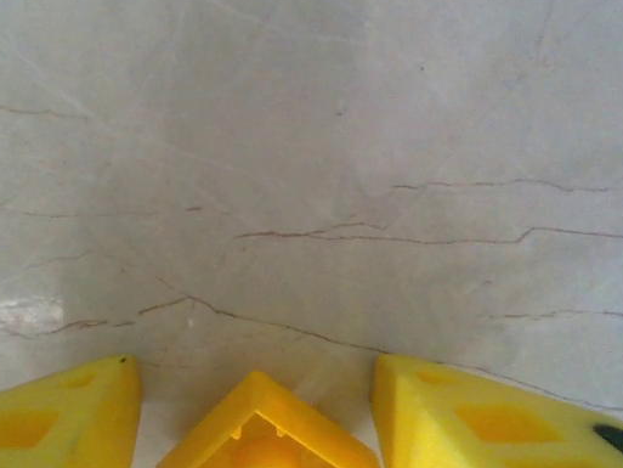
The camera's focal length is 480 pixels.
Prompt: what's the in-plane offset to the small yellow lego at column 261, row 439 from the tool tip's line
Response: 0.1 centimetres right, 0.6 centimetres down

